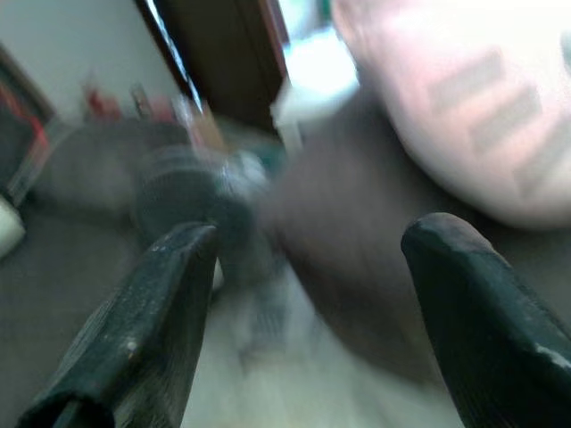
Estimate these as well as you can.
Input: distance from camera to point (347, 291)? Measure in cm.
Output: about 42.2 centimeters
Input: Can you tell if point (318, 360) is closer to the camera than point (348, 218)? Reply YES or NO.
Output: NO
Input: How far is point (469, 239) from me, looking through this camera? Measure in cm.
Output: about 7.9 centimeters
